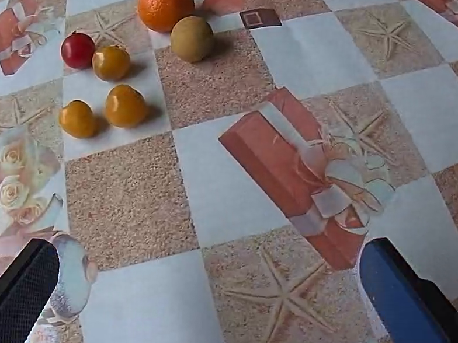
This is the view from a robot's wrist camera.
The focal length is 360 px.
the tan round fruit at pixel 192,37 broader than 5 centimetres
no
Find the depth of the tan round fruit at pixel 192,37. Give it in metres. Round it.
0.20 metres
